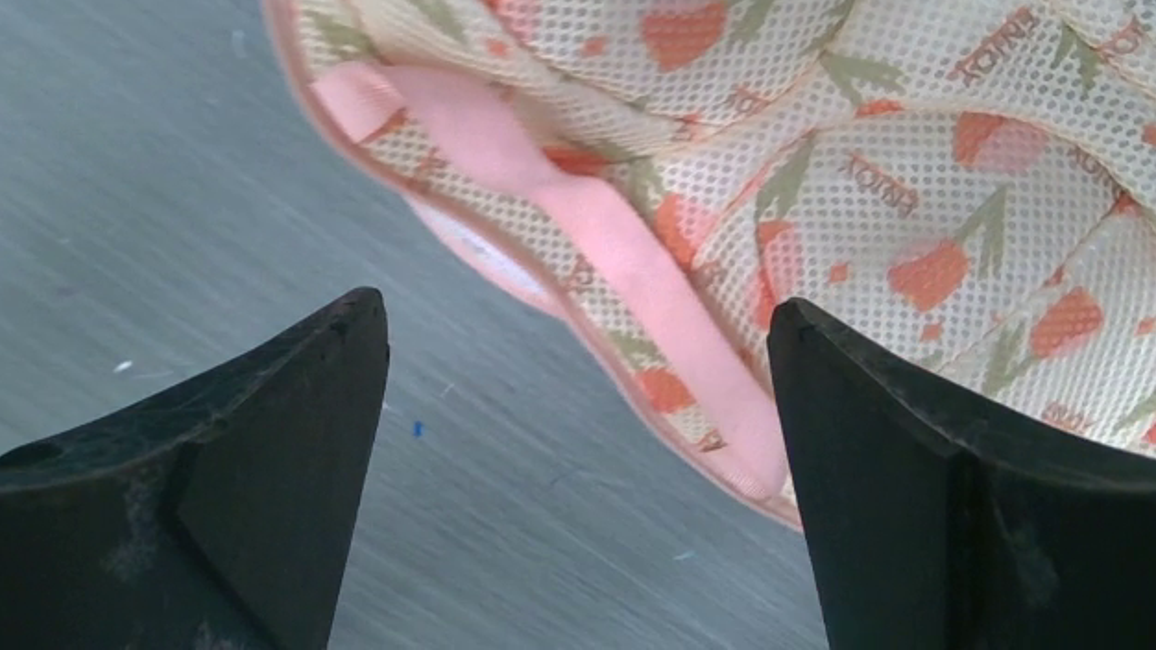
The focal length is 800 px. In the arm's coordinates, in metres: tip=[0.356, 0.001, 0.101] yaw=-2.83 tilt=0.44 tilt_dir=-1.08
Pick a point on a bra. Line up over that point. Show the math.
Bra: at (713, 21)
Spot straight below the gripper: (604, 160)
Error right in the picture ≈ 0.027 m
Error up in the picture ≈ 0.041 m
Picture right, in the arm's axes = (cos(yaw), sin(yaw)) = (cos(-2.83), sin(-2.83)) = (-0.952, -0.307)
Picture up, in the arm's axes = (-sin(yaw), cos(yaw)) = (0.307, -0.952)
Move = error right · picture right + error up · picture up = 0.027 · (-0.952, -0.307) + 0.041 · (0.307, -0.952) = (-0.013, -0.047) m
New position = tip + move = (0.356, 0.001) + (-0.013, -0.047) = (0.343, -0.046) m
Distance to move = √((-0.013)² + (-0.047)²) = 0.049 m
Lined up before moving (within 0.02 m)? 0.049 ≥ 0.02, so no
